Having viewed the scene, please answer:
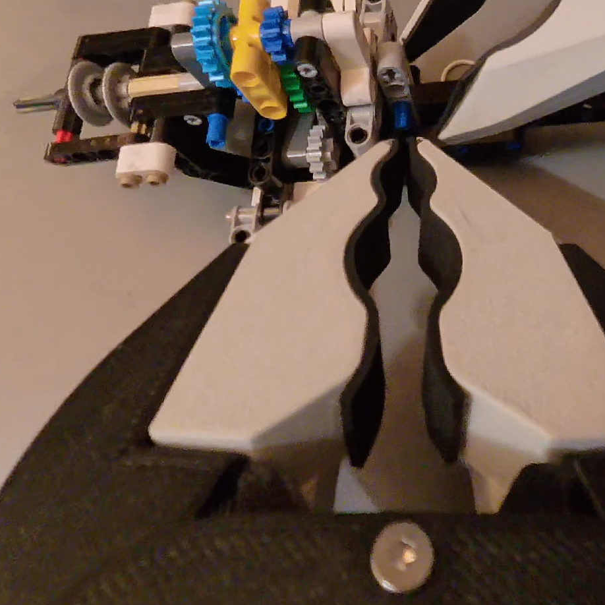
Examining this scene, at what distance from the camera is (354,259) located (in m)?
0.09

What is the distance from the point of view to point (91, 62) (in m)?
0.15

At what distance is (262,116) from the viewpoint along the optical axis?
150mm

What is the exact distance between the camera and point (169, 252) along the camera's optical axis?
0.18m

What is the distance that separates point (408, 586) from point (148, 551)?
0.03m

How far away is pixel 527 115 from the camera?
0.388 ft

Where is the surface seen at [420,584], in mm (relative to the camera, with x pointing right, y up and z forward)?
(12, -27, 57)

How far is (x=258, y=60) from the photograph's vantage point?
12.1cm

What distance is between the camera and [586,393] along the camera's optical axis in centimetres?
6.8

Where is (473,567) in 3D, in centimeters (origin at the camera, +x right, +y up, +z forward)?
(1.7, -2.4, 5.3)

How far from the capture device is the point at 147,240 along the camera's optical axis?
0.19 m

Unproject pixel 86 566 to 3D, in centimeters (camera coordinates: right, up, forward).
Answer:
(-2.0, -2.5, 6.5)

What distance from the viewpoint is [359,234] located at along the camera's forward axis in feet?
0.32
